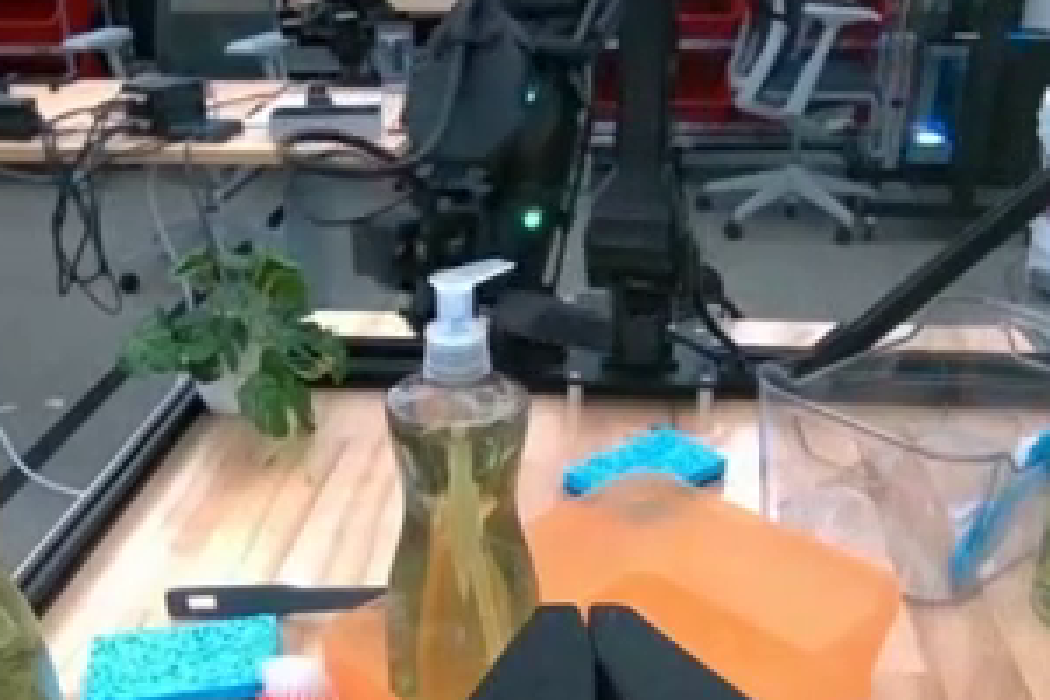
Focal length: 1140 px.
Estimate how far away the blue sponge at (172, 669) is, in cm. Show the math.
True size ≈ 9.9 cm
Opposite edges: (85, 681), (269, 657)
Apparent size = √((269 - 85)² + (681 - 657)²) = 186 px
Depth = focal length · true size / apparent size = 1140 · 9.9 / 186 = 60.7 cm
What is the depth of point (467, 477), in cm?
46.9
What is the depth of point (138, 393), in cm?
298.9
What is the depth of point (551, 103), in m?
0.581
